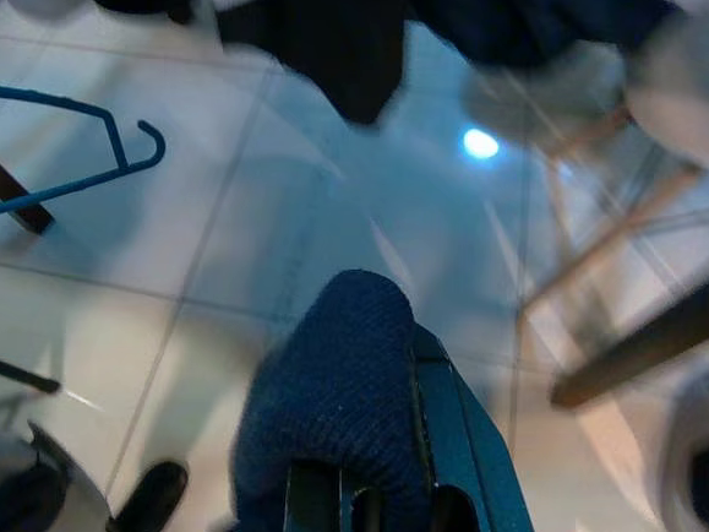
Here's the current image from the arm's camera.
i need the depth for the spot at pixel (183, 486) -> 71.7 cm
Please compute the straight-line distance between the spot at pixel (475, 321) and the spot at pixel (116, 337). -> 59.8 cm
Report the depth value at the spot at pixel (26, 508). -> 36.6 cm
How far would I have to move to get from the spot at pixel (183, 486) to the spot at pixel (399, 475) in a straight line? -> 75.9 cm
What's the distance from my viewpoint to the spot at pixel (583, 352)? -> 80.5 cm
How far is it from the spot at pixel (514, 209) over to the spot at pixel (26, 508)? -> 81.7 cm
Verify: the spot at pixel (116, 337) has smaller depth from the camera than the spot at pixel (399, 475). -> No
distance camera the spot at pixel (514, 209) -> 91.0 cm
